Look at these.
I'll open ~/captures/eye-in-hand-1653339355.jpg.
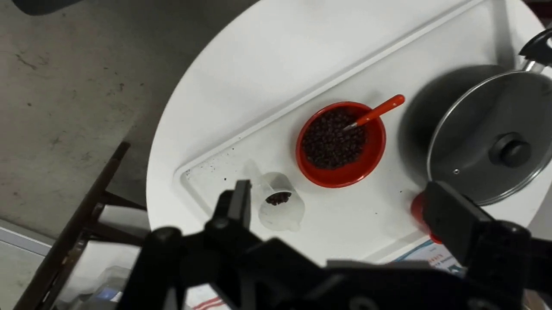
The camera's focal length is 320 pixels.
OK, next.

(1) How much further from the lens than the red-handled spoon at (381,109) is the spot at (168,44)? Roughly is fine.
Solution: 690 mm.
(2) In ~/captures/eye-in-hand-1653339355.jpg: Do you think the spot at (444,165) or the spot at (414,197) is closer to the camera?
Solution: The spot at (444,165).
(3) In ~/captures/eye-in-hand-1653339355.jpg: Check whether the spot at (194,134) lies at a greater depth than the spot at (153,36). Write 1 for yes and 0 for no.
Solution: 0
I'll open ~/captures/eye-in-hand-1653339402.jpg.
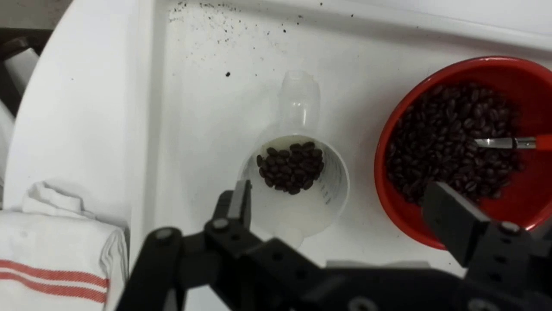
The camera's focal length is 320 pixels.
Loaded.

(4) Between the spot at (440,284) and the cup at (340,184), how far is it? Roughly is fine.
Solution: 192 mm.
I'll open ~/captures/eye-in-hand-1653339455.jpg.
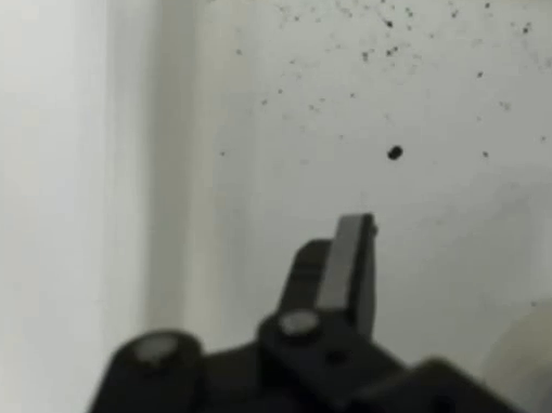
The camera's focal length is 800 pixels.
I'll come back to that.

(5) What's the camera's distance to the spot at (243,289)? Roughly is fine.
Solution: 254 mm.
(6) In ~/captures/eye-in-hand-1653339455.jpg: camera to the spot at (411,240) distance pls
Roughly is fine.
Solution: 235 mm.
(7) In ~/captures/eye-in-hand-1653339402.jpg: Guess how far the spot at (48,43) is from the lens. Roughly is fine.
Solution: 293 mm.
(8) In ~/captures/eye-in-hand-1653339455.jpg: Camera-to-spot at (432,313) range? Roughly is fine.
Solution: 240 mm.
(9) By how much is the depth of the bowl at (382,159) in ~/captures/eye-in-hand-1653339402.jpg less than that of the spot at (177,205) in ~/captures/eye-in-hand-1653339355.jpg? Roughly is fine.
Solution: 360 mm.
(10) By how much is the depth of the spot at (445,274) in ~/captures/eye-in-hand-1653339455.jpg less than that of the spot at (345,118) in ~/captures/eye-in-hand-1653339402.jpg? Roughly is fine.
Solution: 63 mm.
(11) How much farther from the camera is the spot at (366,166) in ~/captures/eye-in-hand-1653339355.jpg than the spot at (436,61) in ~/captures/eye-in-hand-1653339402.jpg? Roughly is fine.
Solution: 301 mm.
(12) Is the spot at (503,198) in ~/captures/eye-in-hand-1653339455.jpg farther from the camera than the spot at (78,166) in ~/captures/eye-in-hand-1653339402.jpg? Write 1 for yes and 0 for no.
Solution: 0
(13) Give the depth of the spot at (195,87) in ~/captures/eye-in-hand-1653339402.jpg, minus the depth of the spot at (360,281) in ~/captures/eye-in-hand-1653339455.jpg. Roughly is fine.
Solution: 162 mm.
